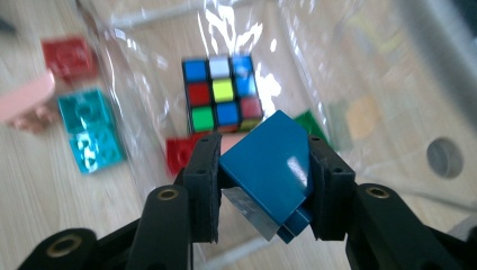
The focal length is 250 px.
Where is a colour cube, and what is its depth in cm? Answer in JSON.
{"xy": [222, 93], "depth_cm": 18.3}
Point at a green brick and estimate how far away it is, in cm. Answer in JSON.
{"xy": [308, 120], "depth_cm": 23.3}
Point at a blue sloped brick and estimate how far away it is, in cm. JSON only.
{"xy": [264, 171], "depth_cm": 8.5}
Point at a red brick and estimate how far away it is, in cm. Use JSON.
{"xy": [179, 153], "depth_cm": 20.6}
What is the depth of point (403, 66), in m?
0.297
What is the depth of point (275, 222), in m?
0.076
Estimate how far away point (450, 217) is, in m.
0.275
